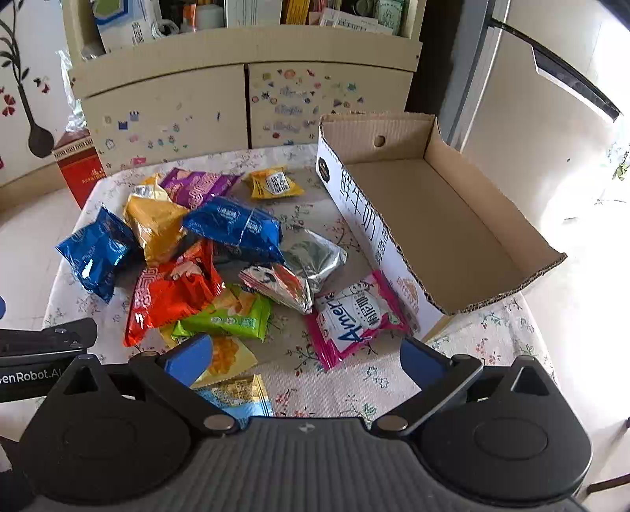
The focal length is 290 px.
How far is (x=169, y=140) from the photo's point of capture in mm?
400

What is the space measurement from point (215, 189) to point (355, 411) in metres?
0.285

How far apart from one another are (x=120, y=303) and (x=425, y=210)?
0.382 metres

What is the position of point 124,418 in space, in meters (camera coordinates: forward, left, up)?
(0.050, 0.041, -0.033)

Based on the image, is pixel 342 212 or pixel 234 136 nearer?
pixel 342 212

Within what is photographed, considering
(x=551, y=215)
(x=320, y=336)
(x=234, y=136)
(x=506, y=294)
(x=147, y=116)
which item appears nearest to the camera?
(x=506, y=294)

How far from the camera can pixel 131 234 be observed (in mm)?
279

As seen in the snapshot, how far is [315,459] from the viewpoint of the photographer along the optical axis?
1.82 inches

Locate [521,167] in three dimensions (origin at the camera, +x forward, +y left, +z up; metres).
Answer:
(0.448, -0.435, 0.206)

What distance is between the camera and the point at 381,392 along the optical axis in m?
0.230

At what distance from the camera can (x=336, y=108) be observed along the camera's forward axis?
42.2 centimetres

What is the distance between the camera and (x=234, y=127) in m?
0.414

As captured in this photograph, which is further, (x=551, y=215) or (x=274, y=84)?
(x=551, y=215)

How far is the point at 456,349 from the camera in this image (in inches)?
10.00

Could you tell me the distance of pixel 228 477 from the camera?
4.0 centimetres

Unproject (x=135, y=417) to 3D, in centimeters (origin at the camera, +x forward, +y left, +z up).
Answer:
(5.1, 3.8, -3.3)

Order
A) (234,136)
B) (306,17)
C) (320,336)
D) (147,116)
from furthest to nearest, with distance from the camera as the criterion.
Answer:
(234,136)
(147,116)
(306,17)
(320,336)

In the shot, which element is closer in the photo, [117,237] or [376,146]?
[117,237]

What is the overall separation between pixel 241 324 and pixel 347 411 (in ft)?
0.368

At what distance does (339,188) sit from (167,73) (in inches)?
11.68

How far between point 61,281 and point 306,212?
0.329 meters

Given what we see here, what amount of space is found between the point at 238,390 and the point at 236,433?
0.174 metres

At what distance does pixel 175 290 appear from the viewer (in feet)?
0.696
